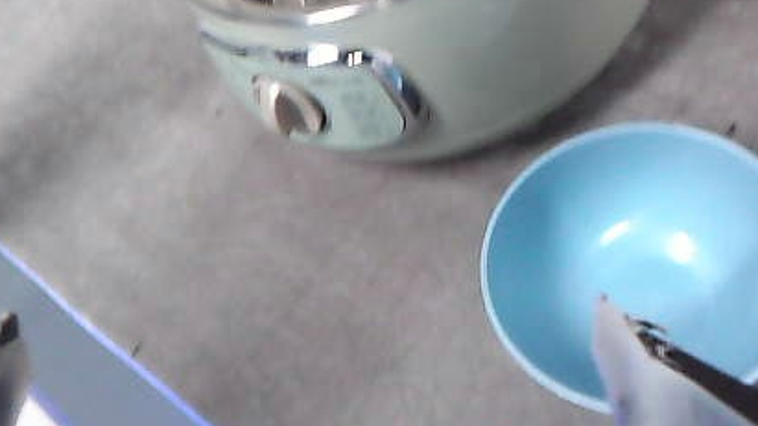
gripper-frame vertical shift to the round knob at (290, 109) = down by 4 centimeters
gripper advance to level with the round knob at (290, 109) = 26 centimeters
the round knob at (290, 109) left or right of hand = left
